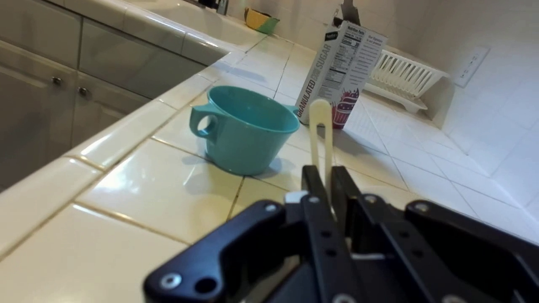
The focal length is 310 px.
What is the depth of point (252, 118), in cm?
35.3
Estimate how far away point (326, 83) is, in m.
0.48
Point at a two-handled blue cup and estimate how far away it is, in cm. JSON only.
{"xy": [242, 107], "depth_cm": 34.6}
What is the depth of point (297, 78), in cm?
78.2
